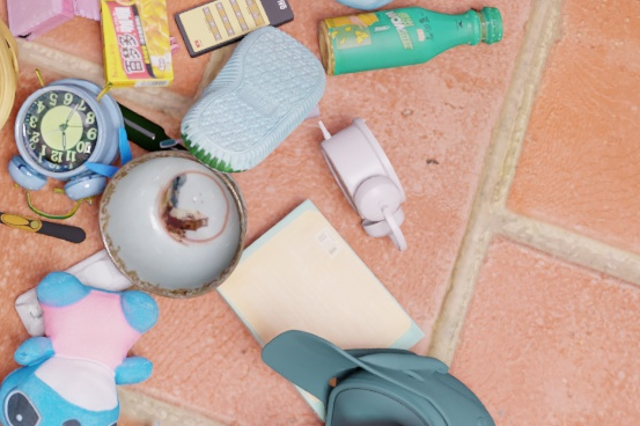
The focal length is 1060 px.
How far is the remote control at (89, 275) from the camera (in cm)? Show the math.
Edges: (20, 319), (116, 267)
Physical size across the view ≈ 11.9 cm
Apparent size = √((116 - 20)² + (319 - 267)²) = 109 px
Distance from the camera = focal length · physical size / apparent size = 1060 · 11.9 / 109 = 115.7 cm
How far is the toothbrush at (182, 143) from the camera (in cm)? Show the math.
Edges: (178, 145), (320, 109)
Physical size across the view ≈ 16.6 cm
Apparent size = √((320 - 178)² + (145 - 109)²) = 146 px
Distance from the camera = focal length · physical size / apparent size = 1060 · 16.6 / 146 = 120.5 cm
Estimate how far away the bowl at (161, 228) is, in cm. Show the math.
Edges: (98, 223), (247, 223)
Physical size across the view ≈ 15.9 cm
Apparent size = 247 - 98 = 149 px
Distance from the camera = focal length · physical size / apparent size = 1060 · 15.9 / 149 = 113.1 cm
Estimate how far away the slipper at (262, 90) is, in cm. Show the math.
Edges: (302, 43), (210, 167)
Physical size across the view ≈ 16.8 cm
Apparent size = √((302 - 210)² + (167 - 43)²) = 154 px
Distance from the camera = focal length · physical size / apparent size = 1060 · 16.8 / 154 = 115.6 cm
